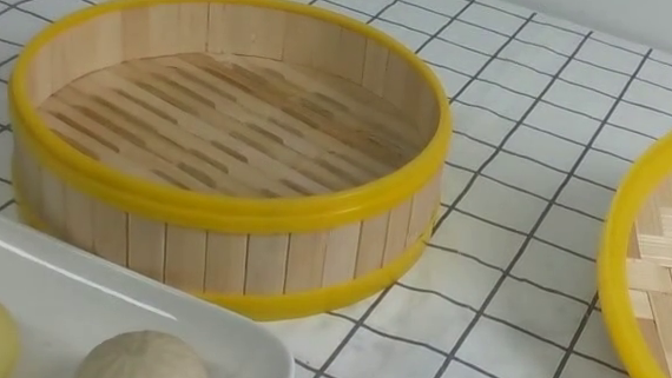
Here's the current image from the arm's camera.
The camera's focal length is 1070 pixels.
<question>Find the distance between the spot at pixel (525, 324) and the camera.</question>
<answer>0.515 m from the camera.</answer>
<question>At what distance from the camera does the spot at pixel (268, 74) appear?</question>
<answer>About 0.636 m.</answer>
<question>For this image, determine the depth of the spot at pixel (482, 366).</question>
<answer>Around 0.485 m.</answer>
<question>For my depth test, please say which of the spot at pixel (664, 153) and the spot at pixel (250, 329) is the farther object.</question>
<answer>The spot at pixel (664, 153) is further away.</answer>
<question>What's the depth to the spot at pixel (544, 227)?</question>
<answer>I'd estimate 0.588 m.</answer>
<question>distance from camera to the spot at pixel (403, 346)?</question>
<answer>Close to 0.492 m.</answer>
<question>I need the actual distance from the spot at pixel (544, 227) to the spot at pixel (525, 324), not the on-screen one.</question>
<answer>Roughly 0.089 m.</answer>
